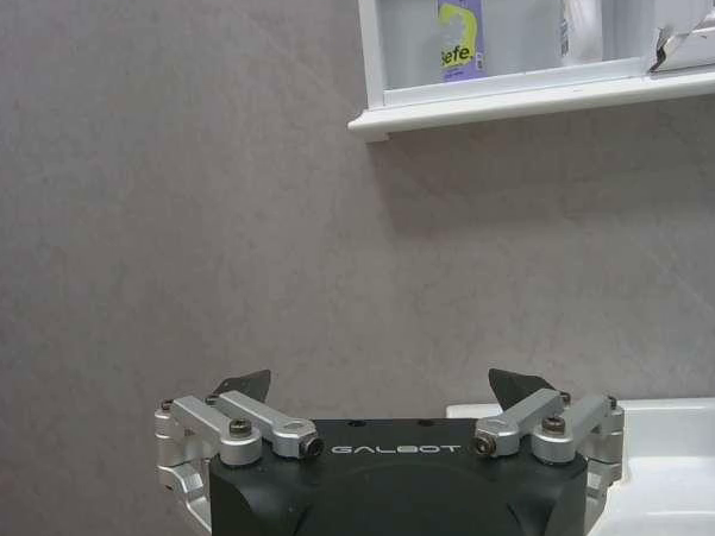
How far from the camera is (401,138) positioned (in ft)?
1.95

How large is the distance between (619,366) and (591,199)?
22.3cm

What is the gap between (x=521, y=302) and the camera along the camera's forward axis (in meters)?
0.61

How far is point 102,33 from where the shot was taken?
635 millimetres

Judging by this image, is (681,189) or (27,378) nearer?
(681,189)

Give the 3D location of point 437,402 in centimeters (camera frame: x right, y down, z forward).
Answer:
(11.2, 18.8, 65.2)

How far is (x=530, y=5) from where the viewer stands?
545mm

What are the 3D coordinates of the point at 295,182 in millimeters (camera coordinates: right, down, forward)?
(-82, -114, 627)

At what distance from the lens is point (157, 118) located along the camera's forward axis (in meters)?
0.64

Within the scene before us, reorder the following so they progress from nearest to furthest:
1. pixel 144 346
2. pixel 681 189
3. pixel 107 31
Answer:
pixel 681 189 → pixel 107 31 → pixel 144 346

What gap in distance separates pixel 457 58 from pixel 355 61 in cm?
15.5

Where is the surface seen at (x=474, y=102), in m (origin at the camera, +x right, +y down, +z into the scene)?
(0.116, -0.164, 0.465)

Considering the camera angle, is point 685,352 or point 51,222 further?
point 51,222

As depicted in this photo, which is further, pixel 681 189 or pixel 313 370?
pixel 313 370

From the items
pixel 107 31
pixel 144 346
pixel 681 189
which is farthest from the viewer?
pixel 144 346

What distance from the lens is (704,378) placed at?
0.59 m

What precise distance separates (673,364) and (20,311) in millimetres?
955

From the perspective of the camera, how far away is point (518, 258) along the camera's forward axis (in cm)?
59.8

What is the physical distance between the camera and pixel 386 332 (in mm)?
644

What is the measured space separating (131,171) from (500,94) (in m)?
0.51

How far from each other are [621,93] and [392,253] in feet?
1.02

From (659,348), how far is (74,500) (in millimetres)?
942

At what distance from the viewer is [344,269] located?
0.64m
